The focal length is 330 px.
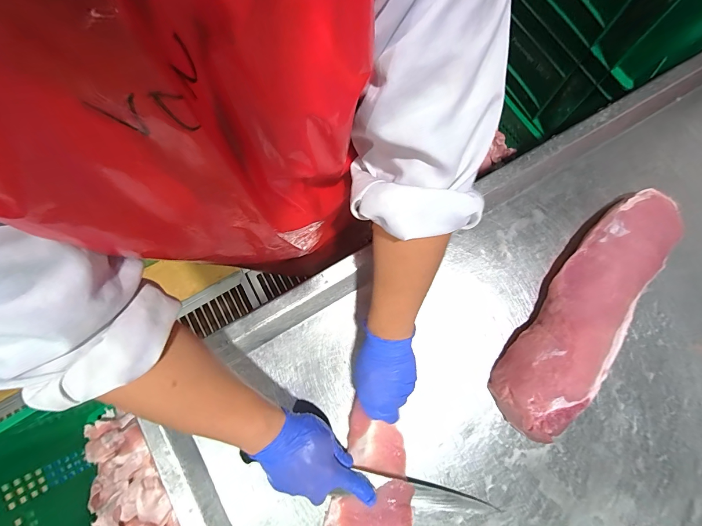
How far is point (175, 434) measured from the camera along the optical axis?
1.548ft

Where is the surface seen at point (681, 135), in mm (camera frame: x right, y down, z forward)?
(593, -229, 557)

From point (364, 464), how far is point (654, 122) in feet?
2.489

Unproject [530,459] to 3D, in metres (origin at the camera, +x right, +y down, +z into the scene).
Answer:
(0.259, 0.282, 0.465)

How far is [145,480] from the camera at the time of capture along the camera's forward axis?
715 mm

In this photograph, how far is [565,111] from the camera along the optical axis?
828mm

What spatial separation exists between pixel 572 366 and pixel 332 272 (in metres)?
0.352

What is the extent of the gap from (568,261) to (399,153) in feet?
1.214

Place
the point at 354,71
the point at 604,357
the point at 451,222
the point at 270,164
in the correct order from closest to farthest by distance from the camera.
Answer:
the point at 354,71 < the point at 270,164 < the point at 451,222 < the point at 604,357

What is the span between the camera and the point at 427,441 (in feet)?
1.560

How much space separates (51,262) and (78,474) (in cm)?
78.1

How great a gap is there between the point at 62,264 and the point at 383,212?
24.3 centimetres

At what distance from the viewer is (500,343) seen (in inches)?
19.33

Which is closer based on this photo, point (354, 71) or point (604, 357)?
point (354, 71)

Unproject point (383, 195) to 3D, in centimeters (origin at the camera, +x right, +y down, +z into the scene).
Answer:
(2.9, -6.0, 28.4)

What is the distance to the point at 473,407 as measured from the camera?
1.588 feet

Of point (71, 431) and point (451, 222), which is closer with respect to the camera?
point (451, 222)

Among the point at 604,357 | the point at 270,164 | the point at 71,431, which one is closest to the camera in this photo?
the point at 270,164

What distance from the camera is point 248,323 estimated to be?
48.8cm

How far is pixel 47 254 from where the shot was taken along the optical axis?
23.0cm

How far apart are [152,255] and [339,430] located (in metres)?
0.341

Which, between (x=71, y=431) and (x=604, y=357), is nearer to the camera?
(x=604, y=357)

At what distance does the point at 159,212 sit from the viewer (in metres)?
0.228
